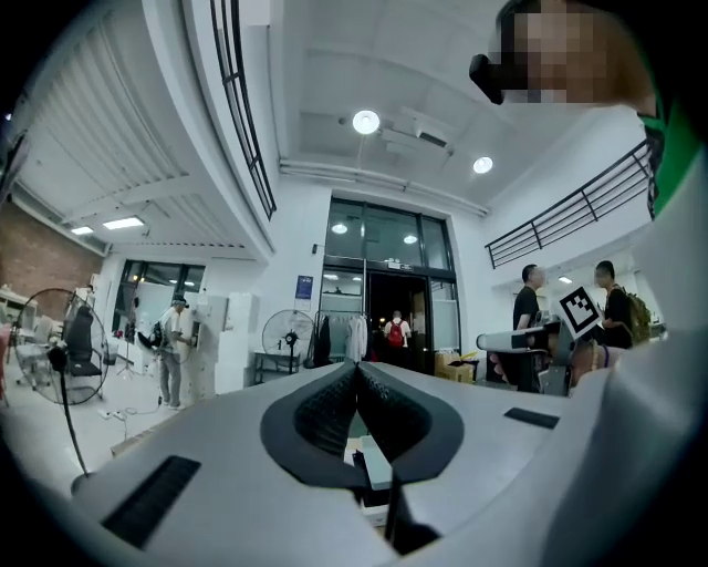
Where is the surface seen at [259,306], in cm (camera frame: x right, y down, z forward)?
(-182.9, 45.0, 293.3)

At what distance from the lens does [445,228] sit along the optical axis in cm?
501.1

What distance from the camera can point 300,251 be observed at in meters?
3.41

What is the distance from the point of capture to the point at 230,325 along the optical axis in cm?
241.4

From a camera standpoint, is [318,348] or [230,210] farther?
[318,348]

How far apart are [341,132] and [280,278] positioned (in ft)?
13.09

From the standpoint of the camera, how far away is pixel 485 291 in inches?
170.13

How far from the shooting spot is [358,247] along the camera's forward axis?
4.18 m

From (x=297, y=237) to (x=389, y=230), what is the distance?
99.81 inches

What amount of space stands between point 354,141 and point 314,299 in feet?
13.82

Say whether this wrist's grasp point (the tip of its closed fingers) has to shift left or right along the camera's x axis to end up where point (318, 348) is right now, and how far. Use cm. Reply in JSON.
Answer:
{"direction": "left", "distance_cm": 67.2}

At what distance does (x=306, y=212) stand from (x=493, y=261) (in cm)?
577.9

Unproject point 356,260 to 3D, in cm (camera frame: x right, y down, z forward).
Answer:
(3.4, -51.4, 389.9)

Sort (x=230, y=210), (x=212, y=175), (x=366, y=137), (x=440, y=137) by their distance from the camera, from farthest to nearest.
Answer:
1. (x=366, y=137)
2. (x=440, y=137)
3. (x=230, y=210)
4. (x=212, y=175)

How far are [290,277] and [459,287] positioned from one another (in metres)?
4.43

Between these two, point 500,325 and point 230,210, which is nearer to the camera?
point 230,210

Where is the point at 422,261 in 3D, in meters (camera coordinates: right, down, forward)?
(1.877, -0.585, 4.514)

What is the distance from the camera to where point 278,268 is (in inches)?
126.11

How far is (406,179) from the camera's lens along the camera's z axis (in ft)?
13.29

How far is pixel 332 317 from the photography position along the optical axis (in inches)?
129.49

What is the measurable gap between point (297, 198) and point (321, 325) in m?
3.04

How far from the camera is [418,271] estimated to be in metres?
4.24

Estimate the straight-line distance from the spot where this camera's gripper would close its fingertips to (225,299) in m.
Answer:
3.24

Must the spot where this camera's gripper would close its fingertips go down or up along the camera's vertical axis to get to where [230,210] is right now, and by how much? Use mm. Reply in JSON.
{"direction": "up", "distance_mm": 886}

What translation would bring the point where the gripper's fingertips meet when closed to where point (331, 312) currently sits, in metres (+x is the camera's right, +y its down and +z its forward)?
(-0.483, 0.546, 3.162)

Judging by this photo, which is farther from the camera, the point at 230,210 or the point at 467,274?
the point at 467,274

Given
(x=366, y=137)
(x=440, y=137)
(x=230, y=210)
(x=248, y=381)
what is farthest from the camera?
(x=366, y=137)
